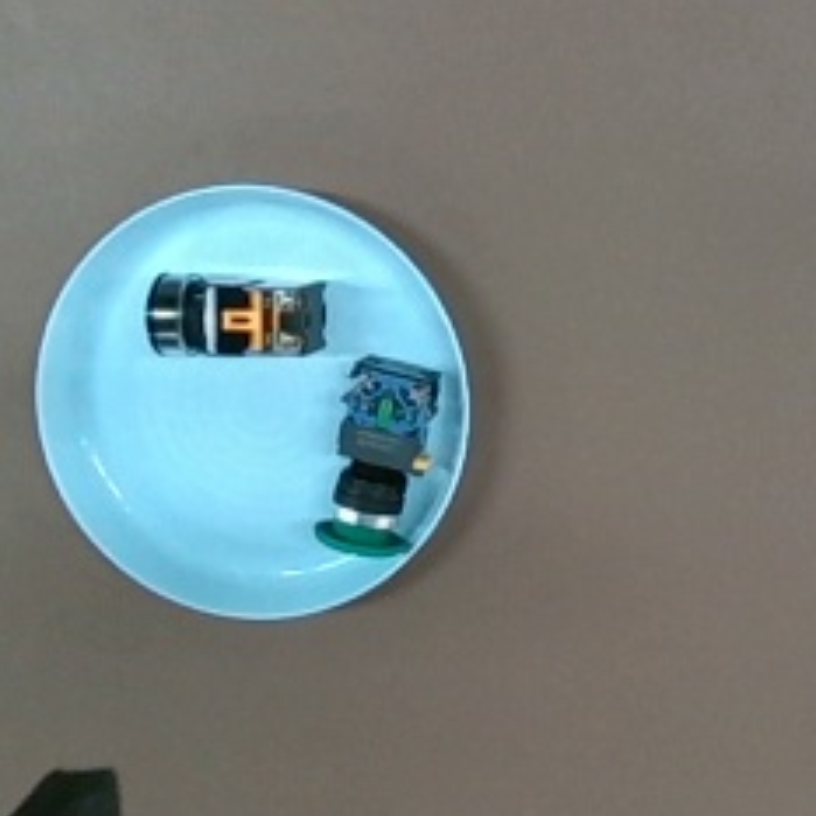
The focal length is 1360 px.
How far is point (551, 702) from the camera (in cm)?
59.4
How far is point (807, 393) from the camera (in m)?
0.572
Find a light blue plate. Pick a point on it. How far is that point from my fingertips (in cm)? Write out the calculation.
Where the fingertips would meet: pixel (531, 791), depth ≈ 16.4 cm
Light blue plate: pixel (197, 464), depth ≈ 59.2 cm
Ahead = object depth - fingertip depth = 59.2 - 16.4 = 42.8 cm
Right of the fingertips ≈ -17.3 cm
Down from the fingertips ≈ 1.9 cm
Total distance = √(ahead² + right² + down²) = √(42.8² + (-17.3)² + 1.9²) = 46.2 cm
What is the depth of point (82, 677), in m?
0.607
